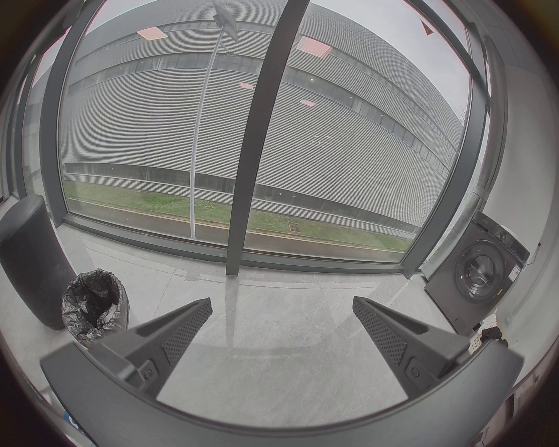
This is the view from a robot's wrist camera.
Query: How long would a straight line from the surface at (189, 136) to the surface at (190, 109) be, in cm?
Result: Just about 11.6 centimetres.
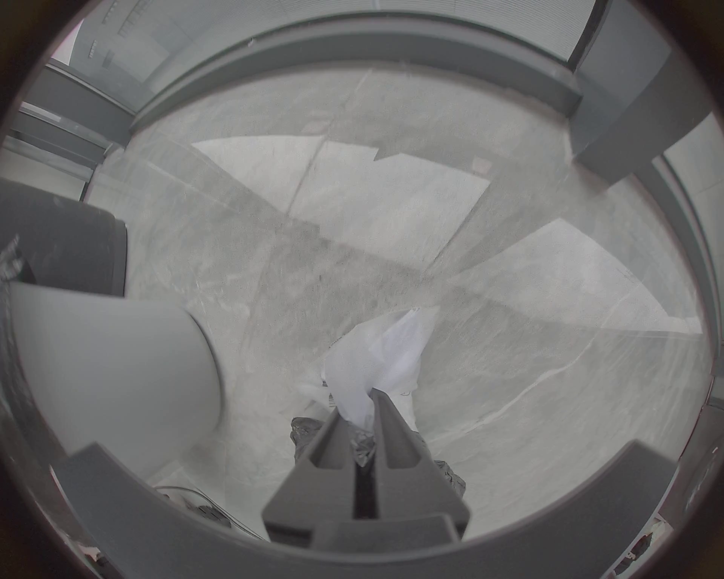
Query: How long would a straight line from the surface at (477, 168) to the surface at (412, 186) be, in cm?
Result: Just about 6.6 centimetres.
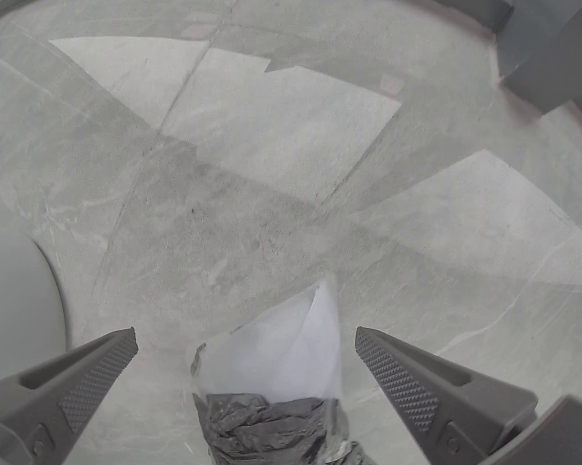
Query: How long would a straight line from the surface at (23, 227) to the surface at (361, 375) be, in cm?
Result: Just about 35.5 centimetres.
